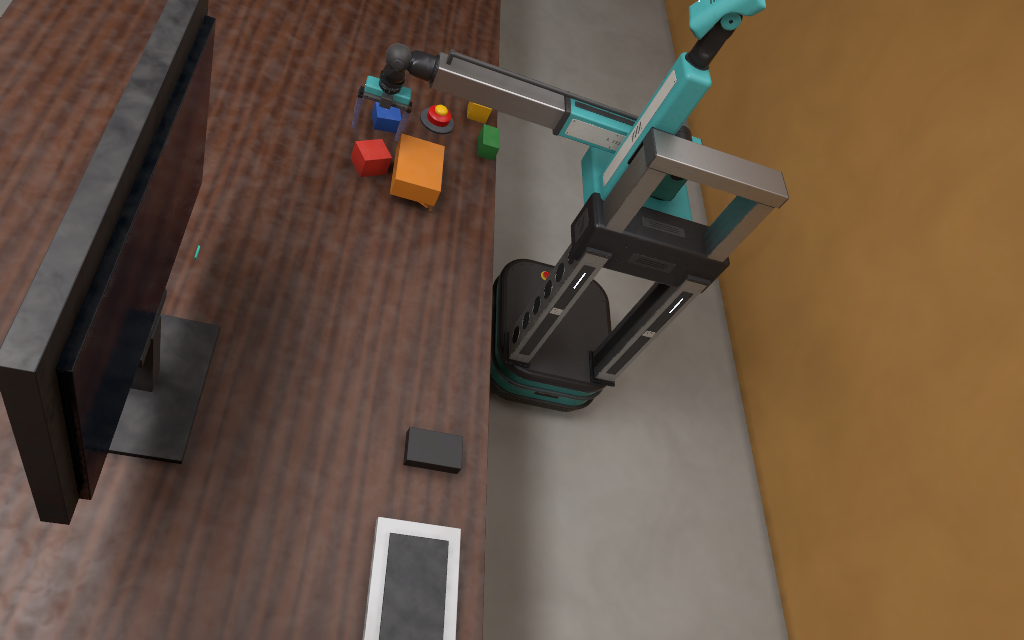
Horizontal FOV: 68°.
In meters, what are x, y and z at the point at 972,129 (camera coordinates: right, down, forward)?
(1.584, -0.655, 2.601)

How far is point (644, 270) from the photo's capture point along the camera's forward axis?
2.350m

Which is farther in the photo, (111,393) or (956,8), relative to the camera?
(956,8)

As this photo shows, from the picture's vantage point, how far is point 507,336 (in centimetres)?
281.3

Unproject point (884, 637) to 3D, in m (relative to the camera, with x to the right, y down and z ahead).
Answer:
(1.221, 1.041, 2.479)

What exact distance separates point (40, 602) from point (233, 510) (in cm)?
37.7

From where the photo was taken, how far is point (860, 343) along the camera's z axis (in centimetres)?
286.9

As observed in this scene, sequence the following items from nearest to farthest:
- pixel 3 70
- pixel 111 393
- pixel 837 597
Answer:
pixel 111 393, pixel 3 70, pixel 837 597

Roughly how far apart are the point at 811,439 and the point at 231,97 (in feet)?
8.031

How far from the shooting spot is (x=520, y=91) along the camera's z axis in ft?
6.985

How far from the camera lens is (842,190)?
3.158 metres

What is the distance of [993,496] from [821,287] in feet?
3.716

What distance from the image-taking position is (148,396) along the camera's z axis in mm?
1692

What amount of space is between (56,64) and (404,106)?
0.978m

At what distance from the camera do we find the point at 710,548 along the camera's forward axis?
297.5 centimetres

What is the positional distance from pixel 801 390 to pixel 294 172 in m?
2.166

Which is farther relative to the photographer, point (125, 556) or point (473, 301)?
point (473, 301)

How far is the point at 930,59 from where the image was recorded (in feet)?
9.370

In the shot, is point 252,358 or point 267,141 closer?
point 252,358

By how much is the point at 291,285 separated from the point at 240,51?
91.7cm

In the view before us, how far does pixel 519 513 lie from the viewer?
9.016 ft

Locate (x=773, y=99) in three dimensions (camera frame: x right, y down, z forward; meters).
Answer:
(1.312, -1.107, 3.794)

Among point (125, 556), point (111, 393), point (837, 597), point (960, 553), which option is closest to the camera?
point (111, 393)
